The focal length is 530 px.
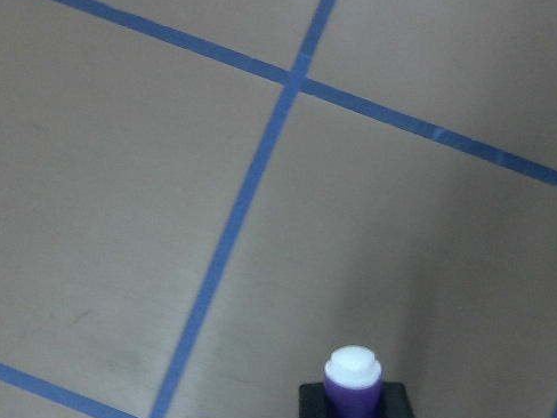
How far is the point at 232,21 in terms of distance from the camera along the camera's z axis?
358mm

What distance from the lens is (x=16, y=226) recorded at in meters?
0.35

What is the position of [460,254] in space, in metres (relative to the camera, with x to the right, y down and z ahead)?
(0.118, 0.029, 0.335)

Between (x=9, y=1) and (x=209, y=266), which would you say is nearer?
(x=209, y=266)

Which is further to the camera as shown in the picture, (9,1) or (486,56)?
(9,1)

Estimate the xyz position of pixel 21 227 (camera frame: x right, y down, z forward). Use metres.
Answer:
(-0.167, 0.012, 0.354)

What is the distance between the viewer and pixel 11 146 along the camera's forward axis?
1.178ft

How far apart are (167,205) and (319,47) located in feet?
0.47

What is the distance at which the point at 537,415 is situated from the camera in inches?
12.77

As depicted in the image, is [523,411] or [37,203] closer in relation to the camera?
[523,411]

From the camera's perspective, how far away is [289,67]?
352 mm

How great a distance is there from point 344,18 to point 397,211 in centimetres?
13.3

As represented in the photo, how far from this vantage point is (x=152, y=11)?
1.186 ft

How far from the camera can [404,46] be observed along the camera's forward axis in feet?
1.14

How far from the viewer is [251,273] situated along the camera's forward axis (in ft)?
1.12

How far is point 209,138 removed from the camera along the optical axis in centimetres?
35.1

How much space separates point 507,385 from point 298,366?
13.4cm

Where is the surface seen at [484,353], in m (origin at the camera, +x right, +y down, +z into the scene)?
(0.132, 0.093, 0.329)

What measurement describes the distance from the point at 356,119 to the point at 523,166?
0.370 feet

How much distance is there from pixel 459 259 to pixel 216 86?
0.20m

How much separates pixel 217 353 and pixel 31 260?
0.14 m
